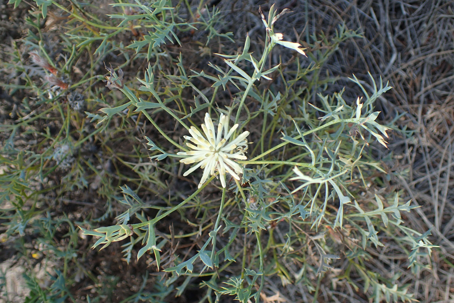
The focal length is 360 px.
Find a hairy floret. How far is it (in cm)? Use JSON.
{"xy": [215, 150], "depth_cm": 20.1}
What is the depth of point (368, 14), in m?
0.36
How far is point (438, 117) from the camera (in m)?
0.35
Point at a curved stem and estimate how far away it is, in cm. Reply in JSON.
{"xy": [305, 134], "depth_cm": 19.9}
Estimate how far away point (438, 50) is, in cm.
35.8
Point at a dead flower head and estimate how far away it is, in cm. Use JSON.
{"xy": [42, 62], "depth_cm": 28.2}
